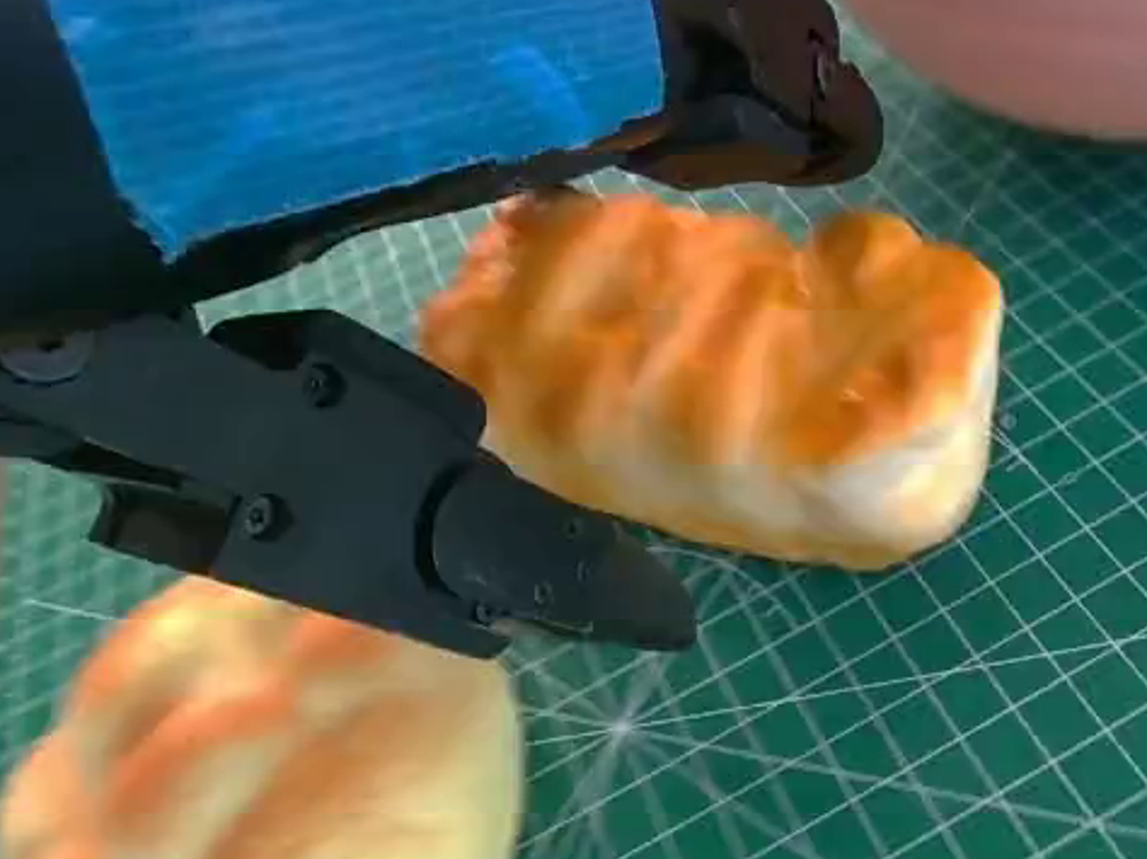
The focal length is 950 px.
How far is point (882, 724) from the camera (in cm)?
14.9
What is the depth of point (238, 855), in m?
0.119
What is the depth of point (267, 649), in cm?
13.3
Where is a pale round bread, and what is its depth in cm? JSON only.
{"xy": [267, 785], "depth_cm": 12.3}
